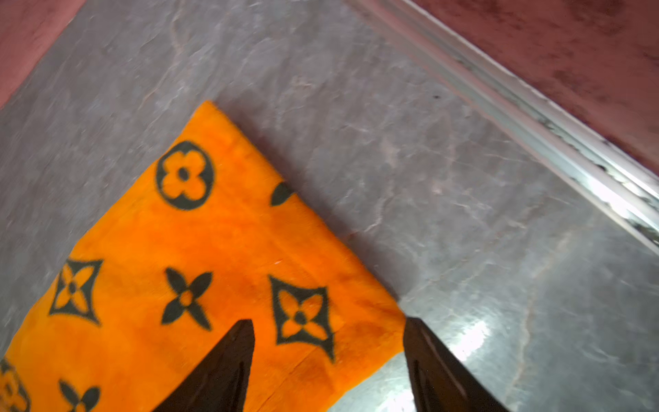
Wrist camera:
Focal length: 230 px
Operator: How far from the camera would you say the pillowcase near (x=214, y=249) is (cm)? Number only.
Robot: 19.6
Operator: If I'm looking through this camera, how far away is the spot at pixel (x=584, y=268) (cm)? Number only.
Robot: 15.6
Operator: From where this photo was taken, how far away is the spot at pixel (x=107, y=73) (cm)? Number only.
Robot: 28.1
